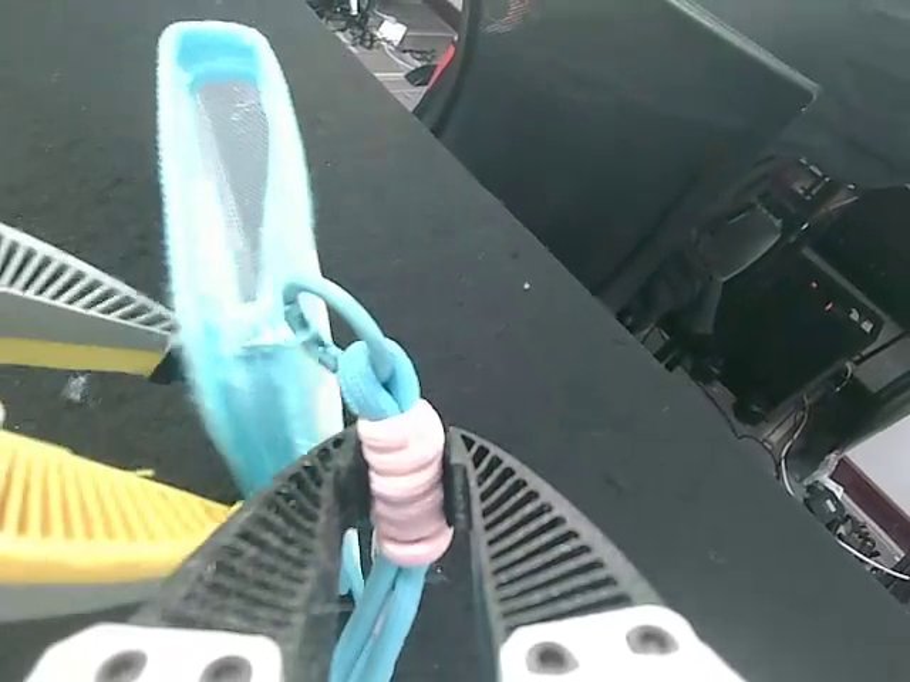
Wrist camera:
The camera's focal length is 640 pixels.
**Question:** Tell me how wide the pink bead is.
**Answer:** 1.4 centimetres

**Question:** longest dimension the pink bead
**Answer:** 3.0 centimetres

**Question:** From the camera, how far is the pink bead?
**Answer:** 12.2 centimetres

